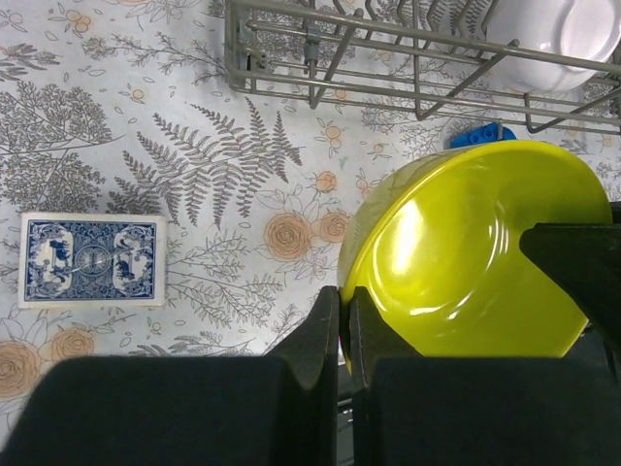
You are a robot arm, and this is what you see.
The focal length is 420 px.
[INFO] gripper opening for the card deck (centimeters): 6.3
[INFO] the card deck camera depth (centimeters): 28.7
